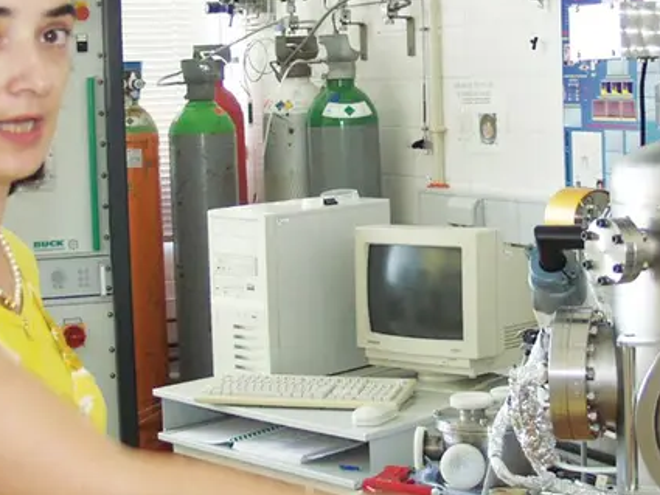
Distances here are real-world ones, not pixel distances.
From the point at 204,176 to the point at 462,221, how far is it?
92 centimetres

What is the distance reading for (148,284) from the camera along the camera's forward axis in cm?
450

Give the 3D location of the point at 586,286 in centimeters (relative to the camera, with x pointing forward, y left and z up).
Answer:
(222, -41, -6)

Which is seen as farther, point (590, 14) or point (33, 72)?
point (590, 14)

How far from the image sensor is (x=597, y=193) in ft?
4.94

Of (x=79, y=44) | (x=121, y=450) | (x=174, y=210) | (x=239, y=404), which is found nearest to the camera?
(x=121, y=450)

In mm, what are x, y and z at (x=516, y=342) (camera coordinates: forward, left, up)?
(3251, -435, -221)

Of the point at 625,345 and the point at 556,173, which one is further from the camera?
the point at 556,173

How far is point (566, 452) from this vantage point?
7.65 ft

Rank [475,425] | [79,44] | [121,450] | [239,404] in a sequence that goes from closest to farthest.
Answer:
[121,450]
[475,425]
[239,404]
[79,44]

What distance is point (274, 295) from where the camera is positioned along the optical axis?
11.0 feet

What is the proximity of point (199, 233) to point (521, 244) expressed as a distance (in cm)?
135

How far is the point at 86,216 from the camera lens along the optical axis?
3.82m

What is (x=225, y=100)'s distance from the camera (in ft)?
15.2

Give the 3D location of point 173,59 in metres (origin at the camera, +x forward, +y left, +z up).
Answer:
(5.23, 0.58, 0.70)

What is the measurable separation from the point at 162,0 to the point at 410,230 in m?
2.21

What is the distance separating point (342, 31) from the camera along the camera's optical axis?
172 inches

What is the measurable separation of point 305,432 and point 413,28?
1.46 metres

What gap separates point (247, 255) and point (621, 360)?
209 centimetres

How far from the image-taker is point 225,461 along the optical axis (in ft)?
10.2

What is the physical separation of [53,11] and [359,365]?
2466 millimetres

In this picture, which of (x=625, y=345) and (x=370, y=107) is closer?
(x=625, y=345)

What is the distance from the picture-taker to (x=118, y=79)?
3813 mm
